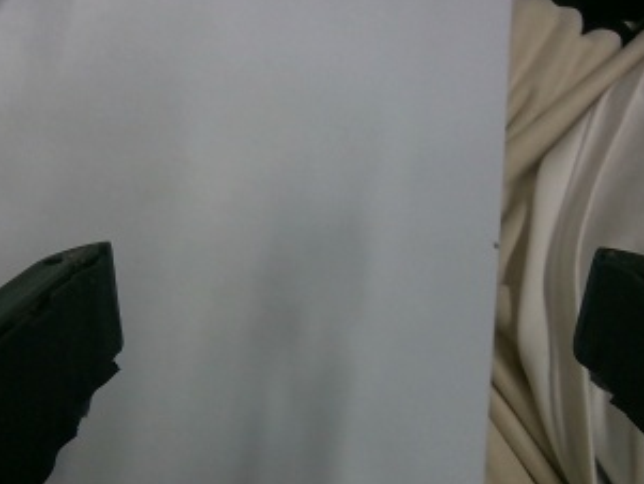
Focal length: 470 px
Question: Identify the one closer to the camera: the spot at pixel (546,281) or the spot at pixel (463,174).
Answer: the spot at pixel (463,174)

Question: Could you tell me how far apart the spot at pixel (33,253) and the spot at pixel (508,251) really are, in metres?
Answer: 0.22 m

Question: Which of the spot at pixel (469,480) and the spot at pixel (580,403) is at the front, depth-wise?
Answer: the spot at pixel (469,480)

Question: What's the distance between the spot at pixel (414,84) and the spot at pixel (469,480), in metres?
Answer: 0.16 m

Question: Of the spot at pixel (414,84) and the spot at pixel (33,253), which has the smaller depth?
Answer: the spot at pixel (33,253)

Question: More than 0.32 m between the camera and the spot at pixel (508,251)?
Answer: no

